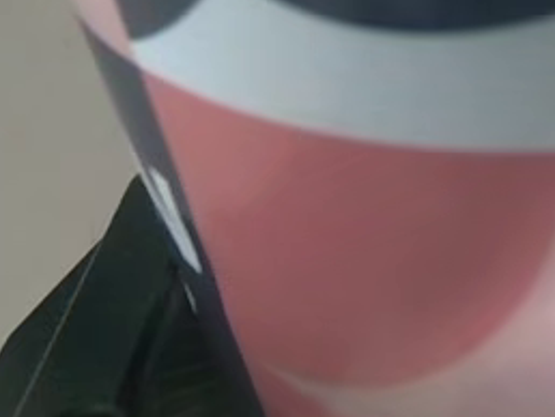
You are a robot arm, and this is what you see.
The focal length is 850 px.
Where along the depth axis is pixel (x=216, y=317), counting from the camera?
1. 1.4 cm
2. 6.4 cm
3. 3.0 cm
2
How far off is pixel (x=183, y=334) from whoever took this picture?
1. 6.7 cm
2. 3.8 cm
3. 2.2 cm
1
How far is pixel (x=280, y=413) from where the picture was taken?
1. 6.4 cm
2. 15.1 cm
3. 9.9 cm
1
